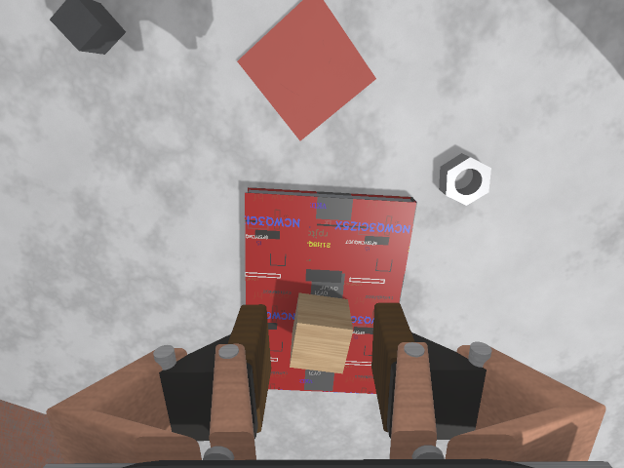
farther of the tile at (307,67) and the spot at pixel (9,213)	spot at pixel (9,213)
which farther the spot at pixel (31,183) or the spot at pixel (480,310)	spot at pixel (480,310)
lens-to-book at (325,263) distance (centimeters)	36.4
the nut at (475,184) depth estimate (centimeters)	34.3
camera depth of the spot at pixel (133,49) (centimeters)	30.9
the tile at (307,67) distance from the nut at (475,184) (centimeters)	18.3
